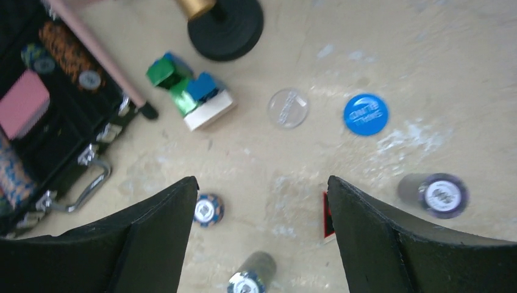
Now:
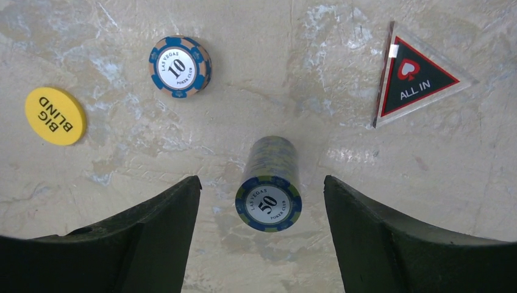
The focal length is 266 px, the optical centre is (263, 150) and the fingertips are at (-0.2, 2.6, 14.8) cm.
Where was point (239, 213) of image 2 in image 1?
out of view
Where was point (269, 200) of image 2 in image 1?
[246, 290]
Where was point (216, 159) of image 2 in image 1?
[224, 268]
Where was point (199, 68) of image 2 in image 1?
[216, 210]
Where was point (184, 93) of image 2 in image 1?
[207, 224]
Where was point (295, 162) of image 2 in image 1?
[274, 269]
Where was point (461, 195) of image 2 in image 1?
out of view
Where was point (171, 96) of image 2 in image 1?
[200, 226]
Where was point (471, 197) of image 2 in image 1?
out of view
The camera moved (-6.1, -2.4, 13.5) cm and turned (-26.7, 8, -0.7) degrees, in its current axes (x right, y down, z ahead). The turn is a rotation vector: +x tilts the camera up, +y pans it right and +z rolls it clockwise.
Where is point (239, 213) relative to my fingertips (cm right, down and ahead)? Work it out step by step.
In image 1: out of view, so can't triangulate
Depth ≈ 16.1 cm
Right of the camera = (x − centre x) × depth ÷ focal length = (239 − 263) × 16.1 ÷ 266 = -1.5 cm
Down from the camera = (y − centre y) × depth ÷ focal length = (213 − 150) × 16.1 ÷ 266 = 3.8 cm
From the fingertips = (right, down, depth) − fingertips = (-1.5, 3.8, 16.1) − (-0.2, 2.6, 14.8) = (-1.3, 1.2, 1.3) cm
If I closed now, would that point be between the fingertips? maybe
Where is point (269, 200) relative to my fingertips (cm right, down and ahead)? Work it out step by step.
In image 1: (246, 290)
Lens distortion: small
Corrected for the turn = (246, 290) rotated by (26.7, -8, 0.7) degrees = (211, 155)
Shift in x = 211 − 269 = -58 px
Pixels from centre = 211 − 263 = -52 px
Depth = (focal length × move right − pixels from centre × move ahead) ÷ shift = (266 × (-6.1) − (-52) × 13.5) ÷ (-58) = (-1622.6 − (-702)) ÷ (-58) = -920.6 ÷ (-58) = 15.9 cm
Right of the camera = (x − centre x) × depth ÷ focal length = (269 − 263) × 15.9 ÷ 266 = 0.4 cm
Down from the camera = (y − centre y) × depth ÷ focal length = (200 − 150) × 15.9 ÷ 266 = 3.0 cm
From the fingertips = (right, down, depth) − fingertips = (0.4, 3.0, 15.9) − (-0.2, 2.6, 14.8) = (0.6, 0.4, 1.1) cm
If I closed now, would that point be between the fingertips? yes
